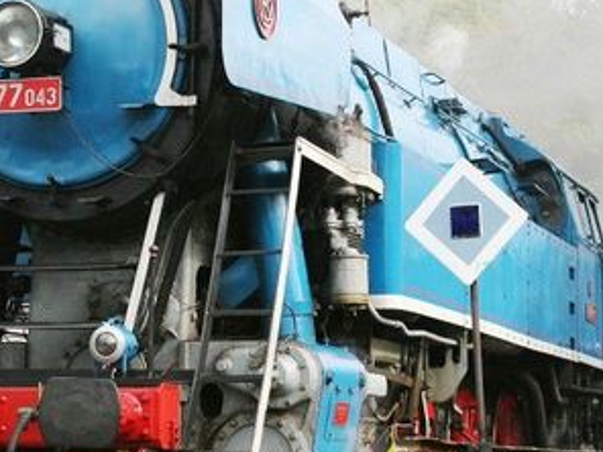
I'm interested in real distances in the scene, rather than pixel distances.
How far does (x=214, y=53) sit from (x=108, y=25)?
0.55 m

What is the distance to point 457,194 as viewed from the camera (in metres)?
7.18

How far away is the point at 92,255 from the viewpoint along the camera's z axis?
8.29 metres

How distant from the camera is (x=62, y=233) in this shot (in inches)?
328

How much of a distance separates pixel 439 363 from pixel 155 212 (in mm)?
3178

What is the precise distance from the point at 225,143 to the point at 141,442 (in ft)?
5.63

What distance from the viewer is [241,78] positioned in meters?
7.36

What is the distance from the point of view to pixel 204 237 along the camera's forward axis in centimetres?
826

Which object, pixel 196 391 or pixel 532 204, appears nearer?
pixel 196 391

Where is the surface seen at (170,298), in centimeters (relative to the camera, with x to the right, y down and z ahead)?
(-63, 35, 794)

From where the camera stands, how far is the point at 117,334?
7.26m

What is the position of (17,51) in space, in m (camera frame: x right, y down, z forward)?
(-1.37, -0.84, 7.92)

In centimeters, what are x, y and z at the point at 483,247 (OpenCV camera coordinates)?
(79, 9, 717)

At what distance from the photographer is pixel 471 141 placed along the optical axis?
12095 mm

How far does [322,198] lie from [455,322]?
160 cm

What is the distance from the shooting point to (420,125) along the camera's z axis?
10.7 m

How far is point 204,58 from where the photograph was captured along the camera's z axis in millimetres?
7799

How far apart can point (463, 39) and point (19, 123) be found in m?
49.3

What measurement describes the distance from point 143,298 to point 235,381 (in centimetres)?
66

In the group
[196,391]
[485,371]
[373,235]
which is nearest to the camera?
[196,391]

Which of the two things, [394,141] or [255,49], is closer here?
[255,49]

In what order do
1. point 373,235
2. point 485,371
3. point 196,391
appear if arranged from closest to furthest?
1. point 196,391
2. point 373,235
3. point 485,371

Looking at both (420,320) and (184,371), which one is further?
(420,320)
